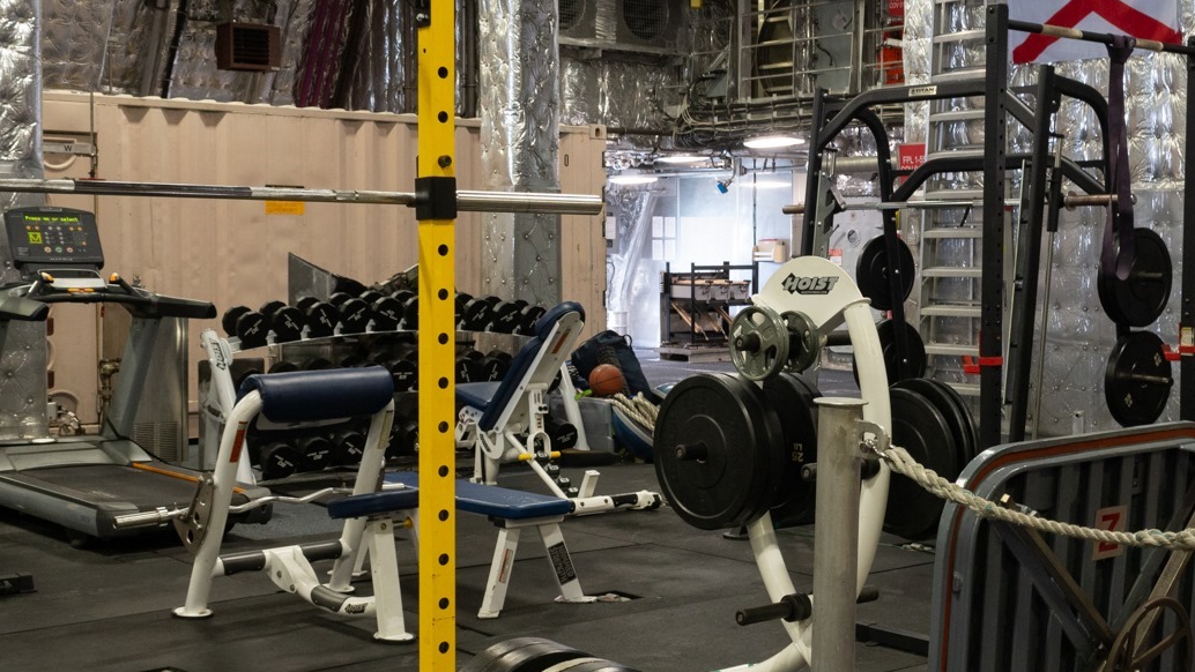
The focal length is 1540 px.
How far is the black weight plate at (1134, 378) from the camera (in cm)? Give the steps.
Edges: (1139, 330), (1139, 425)
Real span ≈ 35.9 cm
Span in pixels = 425 − 330 = 95 px
Distance from the camera = focal length × real span / span in pixels = 1540 × 35.9 / 95 = 582.0 cm
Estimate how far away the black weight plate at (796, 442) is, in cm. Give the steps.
Edges: (787, 373), (798, 526)
Real span ≈ 37.1 cm
Span in pixels = √((798 − 787)² + (526 − 373)²) = 153 px
Distance from the camera = focal length × real span / span in pixels = 1540 × 37.1 / 153 = 373.4 cm
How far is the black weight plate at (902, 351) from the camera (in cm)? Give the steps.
Edges: (896, 318), (909, 379)
Real span ≈ 24.3 cm
Span in pixels = √((909 − 896)² + (379 − 318)²) = 62 px
Distance from the camera = focal length × real span / span in pixels = 1540 × 24.3 / 62 = 603.6 cm
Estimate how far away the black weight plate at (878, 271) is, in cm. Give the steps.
Edges: (885, 234), (885, 310)
Real span ≈ 31.2 cm
Span in pixels = 310 − 234 = 76 px
Distance from the camera = focal length × real span / span in pixels = 1540 × 31.2 / 76 = 632.2 cm
